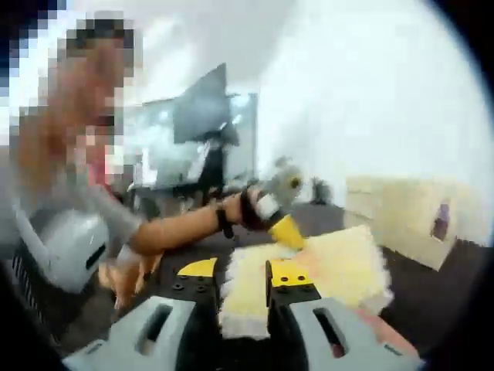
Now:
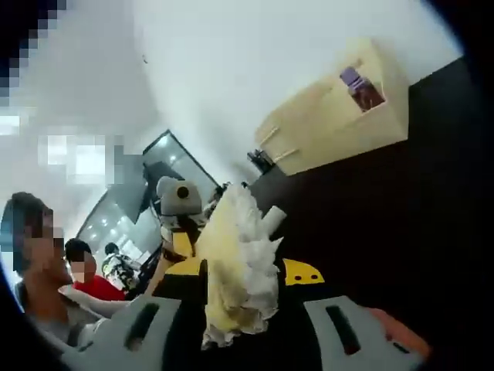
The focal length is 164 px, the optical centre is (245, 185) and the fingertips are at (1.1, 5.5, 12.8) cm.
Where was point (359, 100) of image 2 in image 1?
[436, 227]
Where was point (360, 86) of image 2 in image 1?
[443, 220]
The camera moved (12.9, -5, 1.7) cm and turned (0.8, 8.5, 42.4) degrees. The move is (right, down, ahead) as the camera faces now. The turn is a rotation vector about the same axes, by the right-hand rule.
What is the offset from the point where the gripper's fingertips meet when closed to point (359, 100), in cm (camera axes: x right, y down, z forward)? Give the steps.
Match in image 1: (436, 227)
Lens distortion: too large to triangulate
Estimated depth ≈ 15.8 cm
Right of the camera ≈ 15.3 cm
Down from the camera ≈ -11.3 cm
Offset = (right, down, depth) - fingertips = (15.3, -11.3, 15.8) - (1.1, 5.5, 12.8) = (14.2, -16.8, 3.0) cm
Between the fingers? no
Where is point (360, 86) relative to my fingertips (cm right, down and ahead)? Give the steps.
Match in image 1: (443, 220)
Lens distortion: too large to triangulate
Estimated depth ≈ 14.1 cm
Right of the camera ≈ 14.6 cm
Down from the camera ≈ -12.5 cm
Offset = (right, down, depth) - fingertips = (14.6, -12.5, 14.1) - (1.1, 5.5, 12.8) = (13.5, -18.0, 1.3) cm
Between the fingers? no
